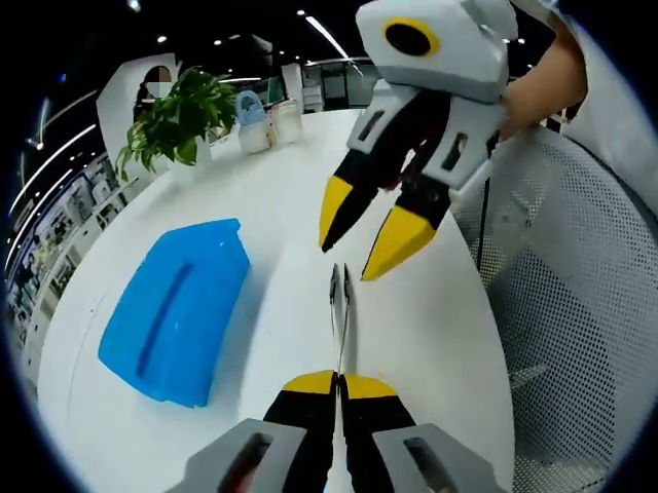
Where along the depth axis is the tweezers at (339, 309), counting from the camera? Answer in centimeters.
Around 17.1 centimeters.

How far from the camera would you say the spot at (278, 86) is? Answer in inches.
Approximately 51.5 inches.

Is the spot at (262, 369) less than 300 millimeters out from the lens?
yes

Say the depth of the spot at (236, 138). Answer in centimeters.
About 89.3 centimeters from the camera.

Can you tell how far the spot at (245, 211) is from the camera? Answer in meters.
It's roughly 0.302 meters from the lens.

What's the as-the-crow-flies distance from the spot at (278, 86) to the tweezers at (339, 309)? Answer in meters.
My estimate is 1.992 meters.

